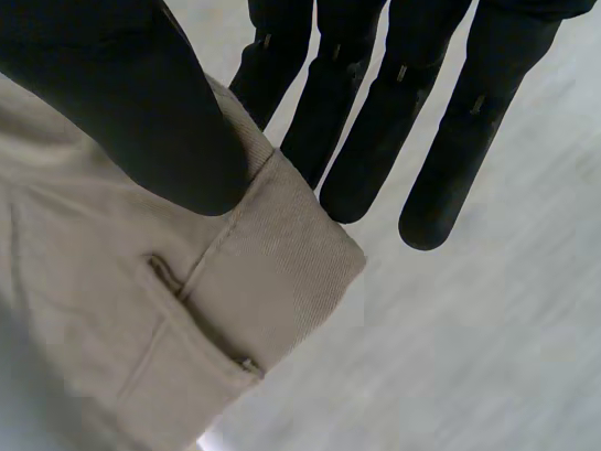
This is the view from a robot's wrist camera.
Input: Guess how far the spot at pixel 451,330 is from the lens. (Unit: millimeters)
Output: 478 millimeters from the camera.
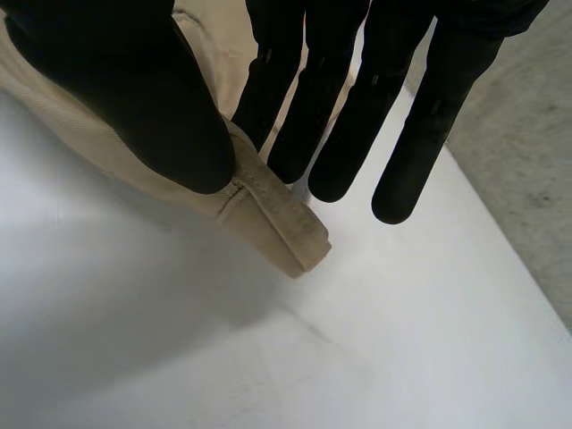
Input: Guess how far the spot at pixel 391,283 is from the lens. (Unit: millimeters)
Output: 278 millimeters from the camera.
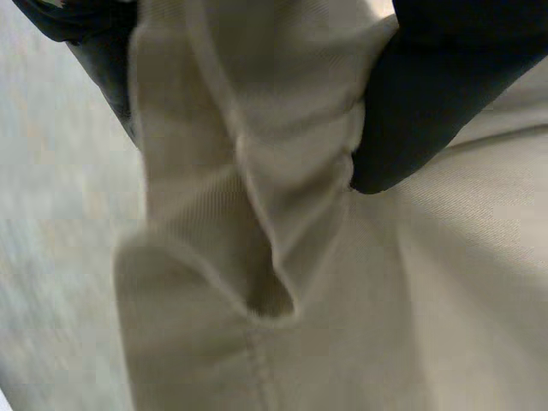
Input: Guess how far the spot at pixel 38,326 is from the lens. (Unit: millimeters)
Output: 630 millimeters from the camera.
